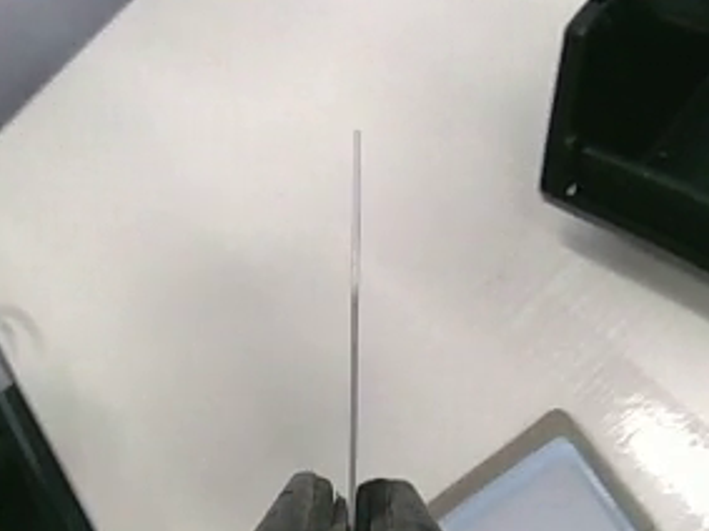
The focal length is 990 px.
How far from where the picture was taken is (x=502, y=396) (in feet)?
1.239

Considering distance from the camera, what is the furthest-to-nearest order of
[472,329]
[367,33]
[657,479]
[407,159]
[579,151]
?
1. [367,33]
2. [407,159]
3. [472,329]
4. [579,151]
5. [657,479]

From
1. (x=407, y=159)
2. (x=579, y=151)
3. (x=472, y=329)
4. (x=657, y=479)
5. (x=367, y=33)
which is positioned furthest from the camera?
(x=367, y=33)

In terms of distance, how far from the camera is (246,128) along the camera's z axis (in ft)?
1.746

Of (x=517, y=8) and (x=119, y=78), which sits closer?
(x=517, y=8)

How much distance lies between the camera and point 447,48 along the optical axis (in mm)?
492

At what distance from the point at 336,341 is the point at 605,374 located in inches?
4.77

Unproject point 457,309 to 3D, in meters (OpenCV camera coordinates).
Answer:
(0.043, 0.019, 0.409)

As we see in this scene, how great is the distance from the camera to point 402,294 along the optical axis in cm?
42.6

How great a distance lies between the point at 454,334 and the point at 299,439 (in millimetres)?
79

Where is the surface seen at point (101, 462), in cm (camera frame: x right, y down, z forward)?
(-11.9, 9.3, 45.8)

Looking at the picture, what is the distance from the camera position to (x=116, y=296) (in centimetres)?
51.2

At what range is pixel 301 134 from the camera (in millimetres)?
509

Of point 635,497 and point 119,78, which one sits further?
point 119,78

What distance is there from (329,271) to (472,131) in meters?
0.091

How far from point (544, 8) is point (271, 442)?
0.781 feet

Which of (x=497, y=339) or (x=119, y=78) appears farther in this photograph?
(x=119, y=78)

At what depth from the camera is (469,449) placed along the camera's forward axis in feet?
1.221

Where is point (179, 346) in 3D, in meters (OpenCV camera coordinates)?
(-0.084, 0.040, 0.473)

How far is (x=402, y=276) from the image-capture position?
0.431 meters

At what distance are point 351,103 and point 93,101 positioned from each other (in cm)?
19.2

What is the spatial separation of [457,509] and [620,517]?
6.1 centimetres

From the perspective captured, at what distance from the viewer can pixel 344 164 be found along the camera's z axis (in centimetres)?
48.4
